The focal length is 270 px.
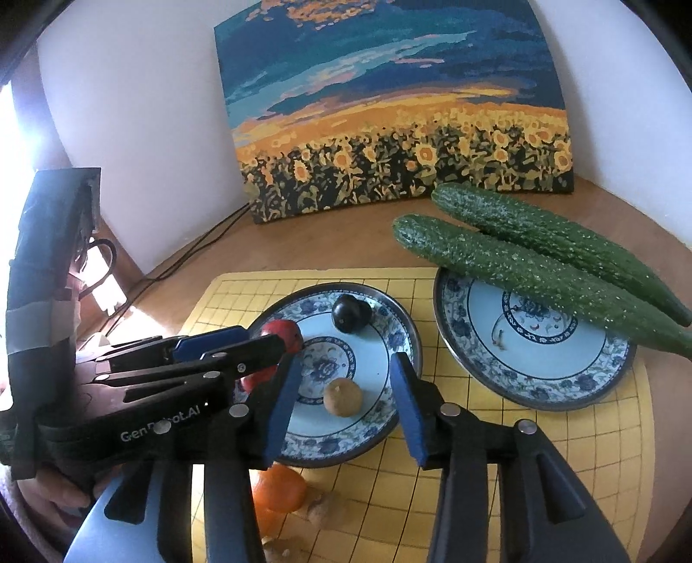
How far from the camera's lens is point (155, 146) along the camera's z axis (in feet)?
1.09

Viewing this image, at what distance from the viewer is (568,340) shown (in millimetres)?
137

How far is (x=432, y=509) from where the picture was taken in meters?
0.10

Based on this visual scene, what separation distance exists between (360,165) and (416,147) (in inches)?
3.08

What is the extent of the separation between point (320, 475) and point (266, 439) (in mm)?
98

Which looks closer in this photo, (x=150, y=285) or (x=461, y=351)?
(x=461, y=351)

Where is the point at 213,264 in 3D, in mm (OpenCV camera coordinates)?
(-201, -39, 363)

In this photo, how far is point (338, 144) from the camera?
1.032ft

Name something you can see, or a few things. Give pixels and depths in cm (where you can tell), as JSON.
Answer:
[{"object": "small brown fruit", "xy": [343, 396], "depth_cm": 14.7}, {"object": "dark plum", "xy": [348, 314], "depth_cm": 19.5}, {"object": "blue-patterned plate", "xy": [385, 323], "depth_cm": 19.5}, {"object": "apples", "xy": [283, 334]}]

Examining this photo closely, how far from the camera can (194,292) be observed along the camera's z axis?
0.33m

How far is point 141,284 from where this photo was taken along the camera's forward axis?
1.372ft

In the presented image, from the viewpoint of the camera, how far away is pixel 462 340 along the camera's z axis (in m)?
0.16

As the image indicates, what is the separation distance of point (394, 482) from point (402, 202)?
1.022 ft

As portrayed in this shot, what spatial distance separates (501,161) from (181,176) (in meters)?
0.52

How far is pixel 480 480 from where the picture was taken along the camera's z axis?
0.05 meters

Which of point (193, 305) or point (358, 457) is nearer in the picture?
point (358, 457)

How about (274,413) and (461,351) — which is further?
(461,351)

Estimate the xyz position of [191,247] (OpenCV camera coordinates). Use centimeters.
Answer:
(-29.7, -8.3, 44.2)
